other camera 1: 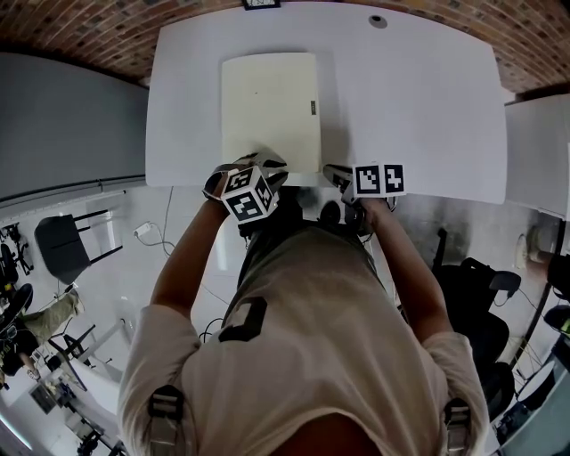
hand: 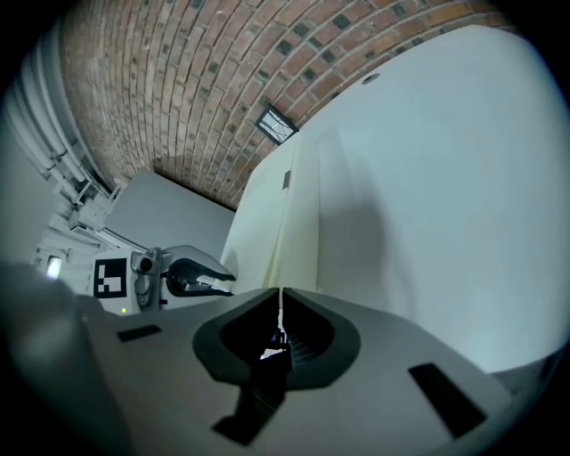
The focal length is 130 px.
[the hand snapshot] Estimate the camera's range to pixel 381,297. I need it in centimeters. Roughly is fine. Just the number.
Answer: 10
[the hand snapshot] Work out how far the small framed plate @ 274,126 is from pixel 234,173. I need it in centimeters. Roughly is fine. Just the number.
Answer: 41
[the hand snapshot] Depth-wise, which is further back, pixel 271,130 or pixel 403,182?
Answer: pixel 271,130
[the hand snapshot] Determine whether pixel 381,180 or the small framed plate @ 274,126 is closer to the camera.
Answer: pixel 381,180
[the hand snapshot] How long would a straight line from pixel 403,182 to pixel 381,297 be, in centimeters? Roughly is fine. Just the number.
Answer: 12
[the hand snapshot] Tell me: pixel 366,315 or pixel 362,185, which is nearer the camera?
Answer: pixel 366,315
